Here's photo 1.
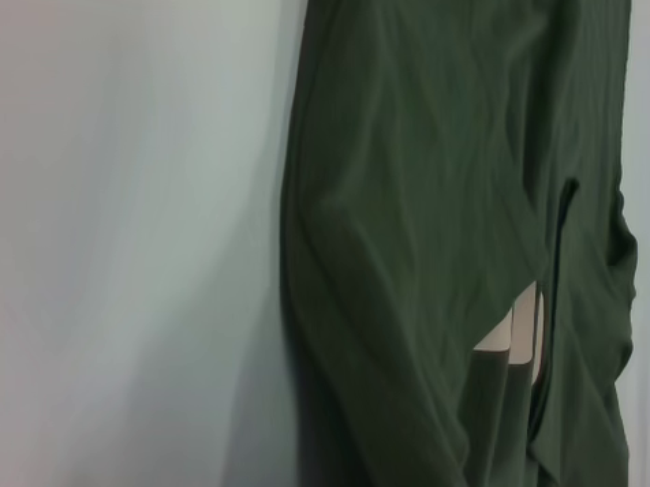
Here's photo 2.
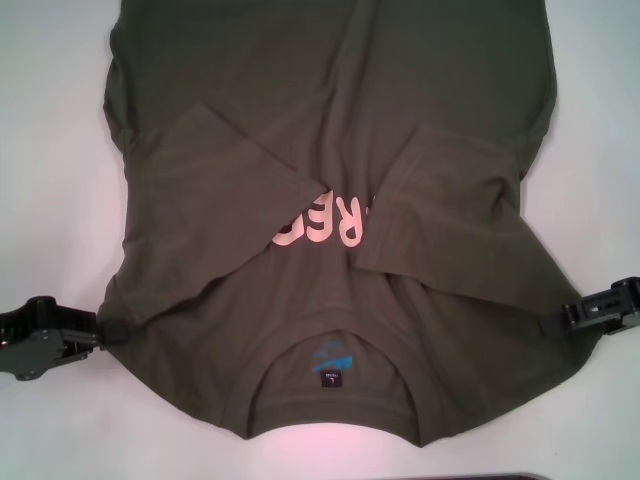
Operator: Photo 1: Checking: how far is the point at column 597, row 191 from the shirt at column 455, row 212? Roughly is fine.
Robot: about 281 mm
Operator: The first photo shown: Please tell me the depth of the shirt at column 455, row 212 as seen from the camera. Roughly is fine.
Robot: about 305 mm
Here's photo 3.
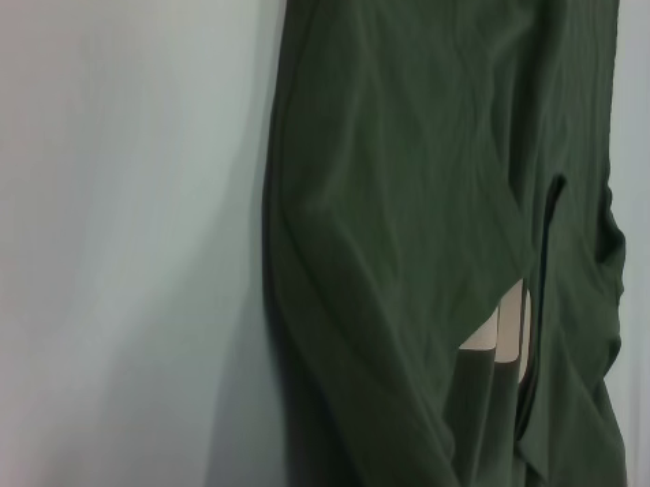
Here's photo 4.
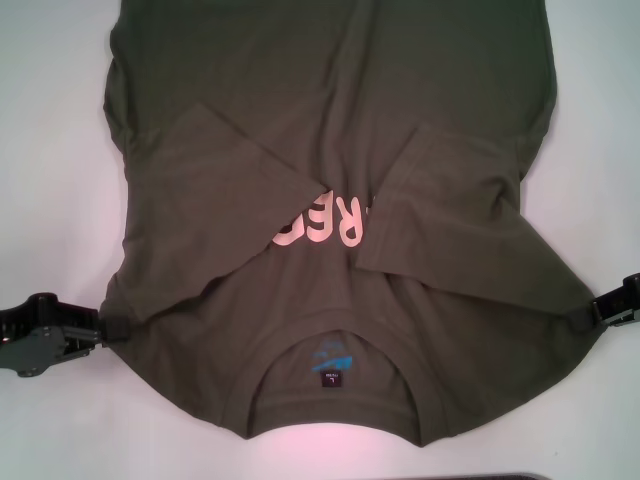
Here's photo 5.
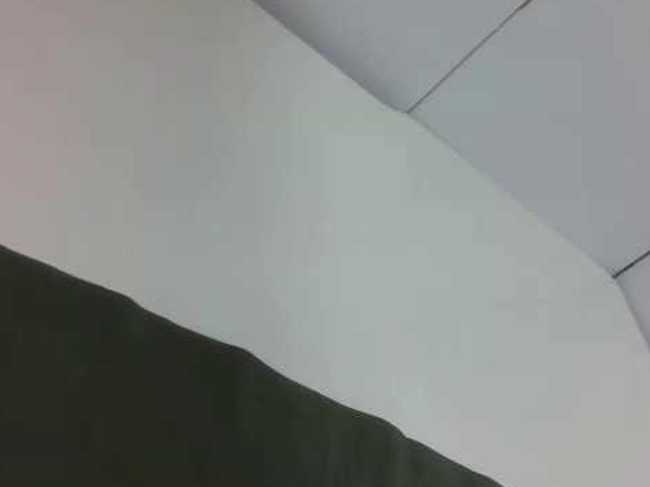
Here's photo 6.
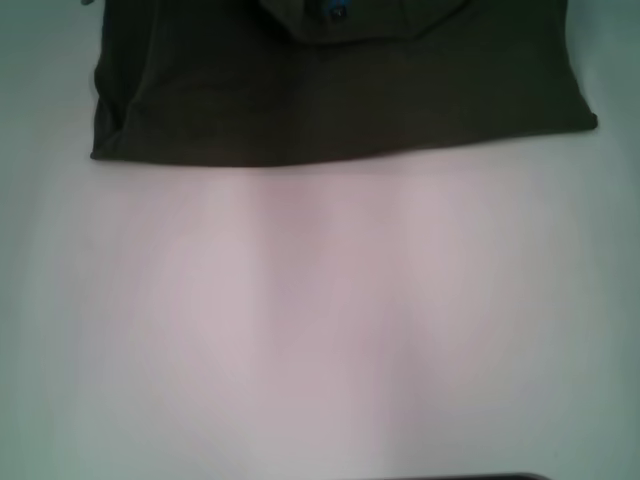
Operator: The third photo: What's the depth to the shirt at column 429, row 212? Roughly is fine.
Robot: about 296 mm
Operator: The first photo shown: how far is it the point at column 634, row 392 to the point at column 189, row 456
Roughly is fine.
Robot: about 611 mm
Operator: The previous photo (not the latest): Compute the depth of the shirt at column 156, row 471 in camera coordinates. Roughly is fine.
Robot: about 348 mm
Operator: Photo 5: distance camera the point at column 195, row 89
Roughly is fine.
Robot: about 588 mm
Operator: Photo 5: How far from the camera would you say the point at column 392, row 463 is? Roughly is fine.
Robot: about 470 mm
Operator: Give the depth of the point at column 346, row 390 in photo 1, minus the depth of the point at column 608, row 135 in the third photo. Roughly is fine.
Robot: -414 mm
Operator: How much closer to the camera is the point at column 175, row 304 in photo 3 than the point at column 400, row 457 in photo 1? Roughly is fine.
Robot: 45 mm
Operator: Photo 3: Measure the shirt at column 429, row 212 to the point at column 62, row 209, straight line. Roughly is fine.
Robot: about 170 mm
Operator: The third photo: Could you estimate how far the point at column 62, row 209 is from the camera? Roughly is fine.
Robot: about 149 mm
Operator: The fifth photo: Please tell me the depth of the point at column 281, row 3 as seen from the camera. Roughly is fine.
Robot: about 790 mm
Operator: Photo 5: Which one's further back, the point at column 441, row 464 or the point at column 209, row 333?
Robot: the point at column 441, row 464
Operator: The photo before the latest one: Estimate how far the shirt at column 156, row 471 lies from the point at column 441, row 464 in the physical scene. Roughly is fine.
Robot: about 211 mm
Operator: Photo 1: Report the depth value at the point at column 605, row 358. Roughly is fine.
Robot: about 480 mm
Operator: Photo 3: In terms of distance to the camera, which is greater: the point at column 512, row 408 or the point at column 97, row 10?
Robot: the point at column 512, row 408
